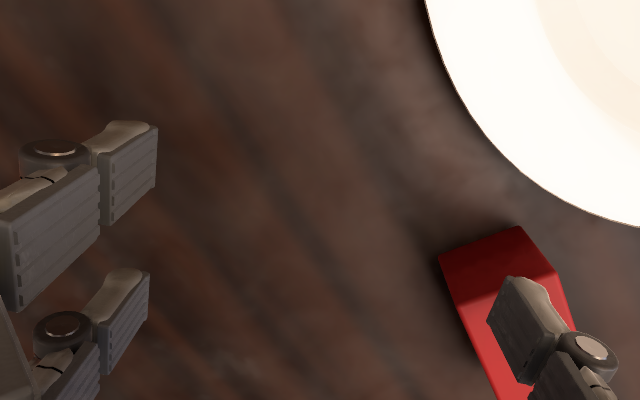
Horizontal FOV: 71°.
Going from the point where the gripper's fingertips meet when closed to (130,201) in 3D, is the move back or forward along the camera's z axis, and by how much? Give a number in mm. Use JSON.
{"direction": "back", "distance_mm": 26}

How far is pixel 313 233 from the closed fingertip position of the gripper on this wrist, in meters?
0.059

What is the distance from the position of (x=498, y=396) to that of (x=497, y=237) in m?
0.069

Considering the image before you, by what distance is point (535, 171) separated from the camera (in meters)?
0.182

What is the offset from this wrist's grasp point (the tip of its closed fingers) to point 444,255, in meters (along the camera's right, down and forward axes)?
(0.055, 0.002, 0.057)

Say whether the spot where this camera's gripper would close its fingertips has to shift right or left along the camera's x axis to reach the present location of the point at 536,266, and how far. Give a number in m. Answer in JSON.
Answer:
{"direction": "right", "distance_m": 0.082}

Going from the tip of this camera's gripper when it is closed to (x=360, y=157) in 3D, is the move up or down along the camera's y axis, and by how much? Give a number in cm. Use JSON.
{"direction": "up", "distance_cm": 4.2}

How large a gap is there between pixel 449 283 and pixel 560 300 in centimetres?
4.2

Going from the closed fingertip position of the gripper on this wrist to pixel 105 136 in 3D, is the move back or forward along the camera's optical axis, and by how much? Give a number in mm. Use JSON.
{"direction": "back", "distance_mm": 32}

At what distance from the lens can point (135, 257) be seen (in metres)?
0.220

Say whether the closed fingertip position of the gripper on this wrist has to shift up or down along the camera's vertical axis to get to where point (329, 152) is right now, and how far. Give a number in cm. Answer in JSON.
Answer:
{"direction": "up", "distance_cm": 4.4}

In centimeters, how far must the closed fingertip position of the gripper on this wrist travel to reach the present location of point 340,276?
7.0

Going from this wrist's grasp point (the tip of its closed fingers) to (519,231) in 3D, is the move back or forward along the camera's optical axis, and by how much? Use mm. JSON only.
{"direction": "forward", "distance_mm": 46}

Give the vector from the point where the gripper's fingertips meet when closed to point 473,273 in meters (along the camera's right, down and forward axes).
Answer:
(0.062, 0.007, 0.037)

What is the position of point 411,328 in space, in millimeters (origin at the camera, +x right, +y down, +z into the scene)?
(47, 66, 232)

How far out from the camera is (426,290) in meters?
0.222

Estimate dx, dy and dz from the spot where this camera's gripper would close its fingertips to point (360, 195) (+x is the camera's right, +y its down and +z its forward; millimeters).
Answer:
(16, -26, 50)

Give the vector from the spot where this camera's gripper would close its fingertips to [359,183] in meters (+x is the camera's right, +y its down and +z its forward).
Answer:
(0.015, -0.031, 0.047)

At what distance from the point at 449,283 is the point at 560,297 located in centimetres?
4.2

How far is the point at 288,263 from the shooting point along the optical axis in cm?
21.8
